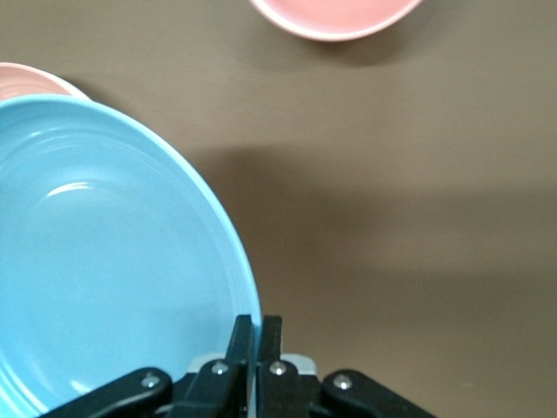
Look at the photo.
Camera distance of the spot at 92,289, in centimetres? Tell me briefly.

Relative to the camera, the spot at 92,289 sits at a depth of 19.5 cm.

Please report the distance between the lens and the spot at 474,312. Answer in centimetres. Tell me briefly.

From the lens, the spot at 474,312 is about 30.3 cm away.

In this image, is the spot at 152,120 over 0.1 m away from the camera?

Yes.

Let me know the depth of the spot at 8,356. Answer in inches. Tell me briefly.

The camera is separated from the spot at 8,356 by 8.2 in.

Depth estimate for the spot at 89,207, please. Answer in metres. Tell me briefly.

Relative to the camera, the spot at 89,207 sits at a depth of 0.187 m.

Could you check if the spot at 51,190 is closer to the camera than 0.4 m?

Yes.

